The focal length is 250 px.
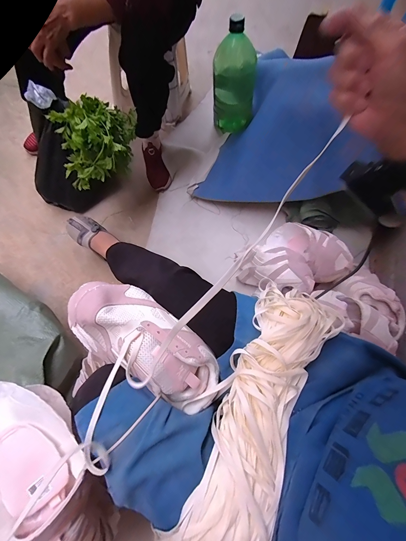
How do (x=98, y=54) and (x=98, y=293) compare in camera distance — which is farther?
(x=98, y=54)

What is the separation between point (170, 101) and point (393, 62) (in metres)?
1.003

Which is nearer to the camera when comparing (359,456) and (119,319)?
(359,456)

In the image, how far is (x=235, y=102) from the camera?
1.017 metres

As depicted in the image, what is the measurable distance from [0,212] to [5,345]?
552 mm

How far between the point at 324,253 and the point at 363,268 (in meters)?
0.118

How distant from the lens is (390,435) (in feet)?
0.708

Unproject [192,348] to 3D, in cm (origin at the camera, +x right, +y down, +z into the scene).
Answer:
(-1.5, 11.7, 37.7)

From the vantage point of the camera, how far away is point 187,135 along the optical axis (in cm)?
102.9

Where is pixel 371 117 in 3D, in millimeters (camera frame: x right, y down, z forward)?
(165, -150, 246)

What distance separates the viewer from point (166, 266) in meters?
0.498

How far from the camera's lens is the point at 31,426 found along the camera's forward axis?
0.398 metres

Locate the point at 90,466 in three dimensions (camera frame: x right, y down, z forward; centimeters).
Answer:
(-14.7, 25.7, 33.1)

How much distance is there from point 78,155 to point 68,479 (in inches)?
27.80

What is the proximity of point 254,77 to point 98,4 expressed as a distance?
2.099ft

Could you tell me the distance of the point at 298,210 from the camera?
2.871 ft

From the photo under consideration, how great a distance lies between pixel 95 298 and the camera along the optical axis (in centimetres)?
35.9

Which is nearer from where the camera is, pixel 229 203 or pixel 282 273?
pixel 282 273

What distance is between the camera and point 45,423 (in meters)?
0.404

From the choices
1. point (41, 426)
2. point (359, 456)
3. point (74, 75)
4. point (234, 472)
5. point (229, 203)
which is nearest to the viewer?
point (359, 456)

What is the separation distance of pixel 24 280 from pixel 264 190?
32.12 inches

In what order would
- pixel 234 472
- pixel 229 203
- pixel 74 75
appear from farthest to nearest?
pixel 74 75, pixel 229 203, pixel 234 472

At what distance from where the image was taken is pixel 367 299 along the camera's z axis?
599 millimetres
